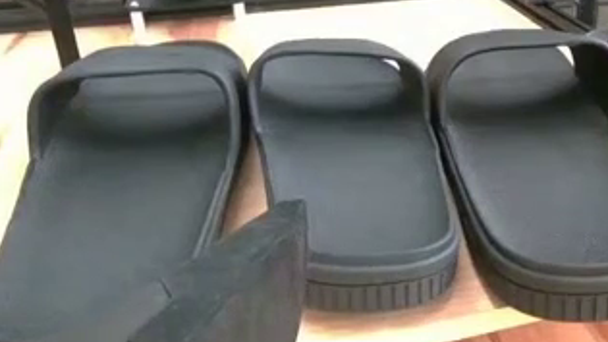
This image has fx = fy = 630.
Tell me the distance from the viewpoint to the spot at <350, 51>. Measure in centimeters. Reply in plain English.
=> Its depth is about 37 centimetres.
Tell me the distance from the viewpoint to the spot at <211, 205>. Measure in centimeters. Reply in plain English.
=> Its depth is about 28 centimetres.
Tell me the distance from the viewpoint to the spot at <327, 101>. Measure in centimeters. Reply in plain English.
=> Its depth is about 35 centimetres.
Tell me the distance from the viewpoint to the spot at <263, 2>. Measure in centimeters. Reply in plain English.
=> Its depth is about 74 centimetres.
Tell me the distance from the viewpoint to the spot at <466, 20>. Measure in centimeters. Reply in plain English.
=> Its depth is about 67 centimetres.
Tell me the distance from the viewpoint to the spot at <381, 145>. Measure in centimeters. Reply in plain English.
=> Its depth is about 31 centimetres.
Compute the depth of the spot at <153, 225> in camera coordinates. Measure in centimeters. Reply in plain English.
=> I'd estimate 27 centimetres.
